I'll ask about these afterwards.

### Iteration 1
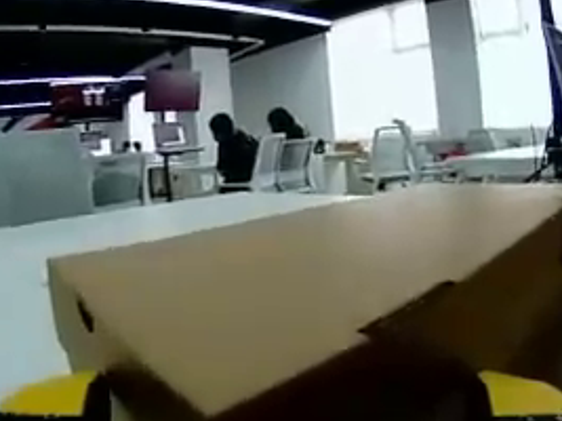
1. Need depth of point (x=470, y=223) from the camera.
The depth is 0.18 metres.
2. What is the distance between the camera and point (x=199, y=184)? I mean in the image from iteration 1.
4.46 metres or so.
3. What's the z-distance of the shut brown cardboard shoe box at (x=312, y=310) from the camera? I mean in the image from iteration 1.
0.11 metres, roughly.

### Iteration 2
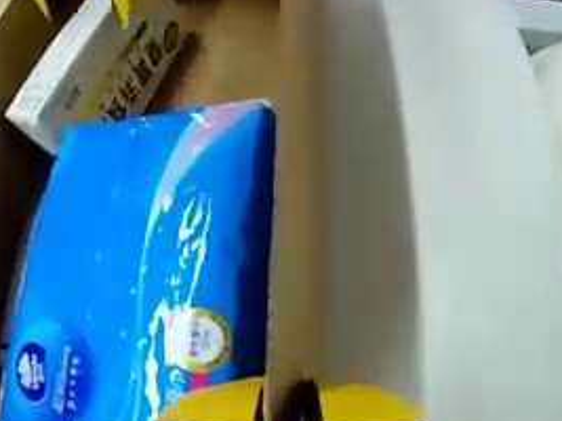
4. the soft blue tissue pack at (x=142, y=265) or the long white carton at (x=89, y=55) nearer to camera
Pretty sure it's the soft blue tissue pack.
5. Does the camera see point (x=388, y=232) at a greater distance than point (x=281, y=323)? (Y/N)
Y.
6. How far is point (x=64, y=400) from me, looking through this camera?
0.12 metres.

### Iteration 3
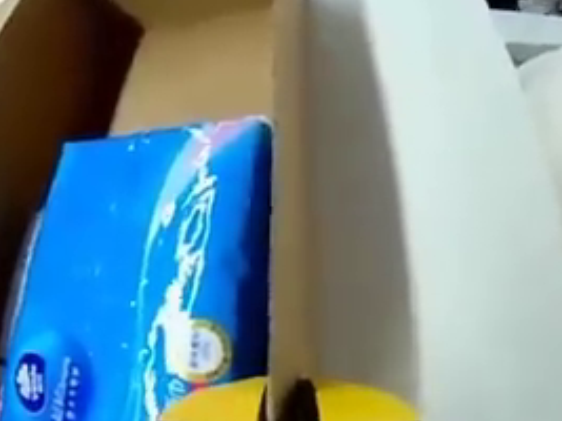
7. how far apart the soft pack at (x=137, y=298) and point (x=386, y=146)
approx 0.14 metres
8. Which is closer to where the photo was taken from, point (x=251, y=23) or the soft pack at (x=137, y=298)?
The soft pack at (x=137, y=298), it seems.
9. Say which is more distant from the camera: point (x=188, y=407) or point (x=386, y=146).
Point (x=386, y=146) is further.
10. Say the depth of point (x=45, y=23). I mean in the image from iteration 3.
It's roughly 0.24 metres from the lens.
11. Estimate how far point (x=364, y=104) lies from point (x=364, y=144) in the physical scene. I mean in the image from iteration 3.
The distance is about 0.03 metres.
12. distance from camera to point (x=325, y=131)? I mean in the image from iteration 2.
I'd say 0.21 metres.
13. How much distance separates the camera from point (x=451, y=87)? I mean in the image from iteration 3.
Point (x=451, y=87) sits about 0.23 metres away.
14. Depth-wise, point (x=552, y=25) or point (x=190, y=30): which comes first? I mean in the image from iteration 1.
Going with point (x=552, y=25).
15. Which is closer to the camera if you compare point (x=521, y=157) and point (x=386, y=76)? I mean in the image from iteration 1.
Going with point (x=521, y=157).
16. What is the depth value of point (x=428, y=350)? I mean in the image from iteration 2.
Approximately 0.16 metres.
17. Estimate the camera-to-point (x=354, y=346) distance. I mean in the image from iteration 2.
I'd estimate 0.17 metres.
